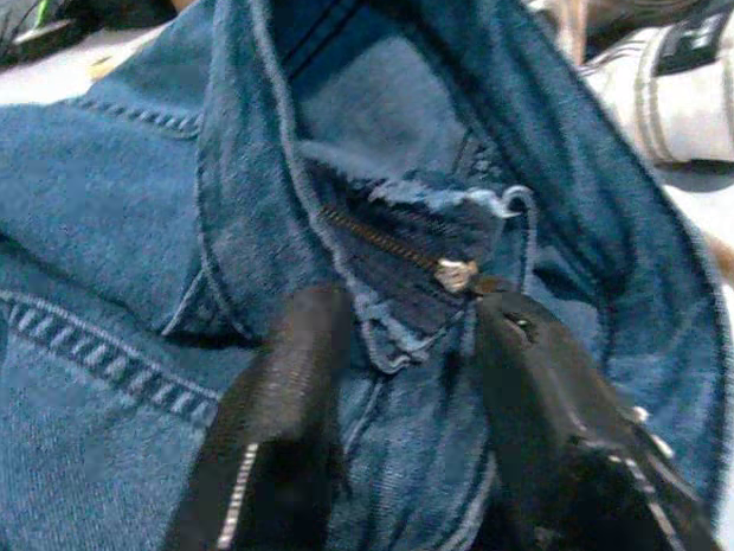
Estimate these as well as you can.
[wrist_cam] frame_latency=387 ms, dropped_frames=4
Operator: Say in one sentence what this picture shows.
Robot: A close-up of blue denim clothing with a metal zipper and frayed edges, with two dark gripper fingers reaching in from the bottom.
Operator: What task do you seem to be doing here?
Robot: I seem to be handling a denim garment near its zipper.
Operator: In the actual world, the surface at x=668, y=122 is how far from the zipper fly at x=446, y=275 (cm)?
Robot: 14.3 cm
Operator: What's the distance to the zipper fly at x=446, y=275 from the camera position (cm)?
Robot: 11.1 cm
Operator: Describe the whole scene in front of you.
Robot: Blue denim with pale stitching fills most of the view, and a brass-coloured zipper runs through a dark, frayed opening near the middle. Two dark gripper fingers are on either side of the area below the zipper. Behind the denim there is a bright white surface, with a whitish item bearing a dark patch at the upper right.
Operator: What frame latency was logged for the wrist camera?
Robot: 387 ms
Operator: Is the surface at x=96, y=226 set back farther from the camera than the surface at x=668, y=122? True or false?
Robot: False
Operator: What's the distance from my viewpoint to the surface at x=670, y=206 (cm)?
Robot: 11.4 cm
